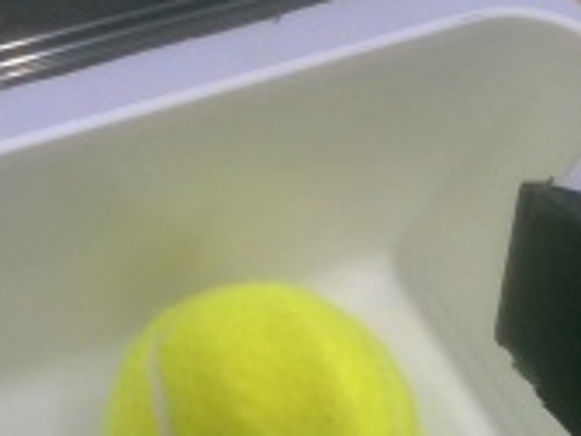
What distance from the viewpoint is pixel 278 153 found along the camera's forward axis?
17.2cm

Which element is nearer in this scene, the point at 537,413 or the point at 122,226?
the point at 122,226

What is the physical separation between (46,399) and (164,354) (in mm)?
63

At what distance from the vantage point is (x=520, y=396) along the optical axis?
0.22 m

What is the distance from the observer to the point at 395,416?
16.0cm

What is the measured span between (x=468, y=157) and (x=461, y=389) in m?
0.07

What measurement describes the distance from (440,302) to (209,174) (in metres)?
0.10

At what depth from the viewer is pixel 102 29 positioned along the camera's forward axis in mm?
1219

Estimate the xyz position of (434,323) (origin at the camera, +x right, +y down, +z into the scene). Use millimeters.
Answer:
(41, 31, 235)

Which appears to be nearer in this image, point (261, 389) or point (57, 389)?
point (261, 389)

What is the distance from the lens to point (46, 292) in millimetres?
169

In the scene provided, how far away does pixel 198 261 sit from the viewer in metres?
0.19

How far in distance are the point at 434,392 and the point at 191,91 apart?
12.1 centimetres

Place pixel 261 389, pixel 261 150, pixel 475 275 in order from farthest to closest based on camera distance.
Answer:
pixel 475 275, pixel 261 150, pixel 261 389

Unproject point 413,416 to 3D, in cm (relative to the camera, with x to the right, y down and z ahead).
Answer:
(2.5, 4.2, 17.1)

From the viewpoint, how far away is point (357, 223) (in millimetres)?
215

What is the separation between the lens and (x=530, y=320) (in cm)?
10.0
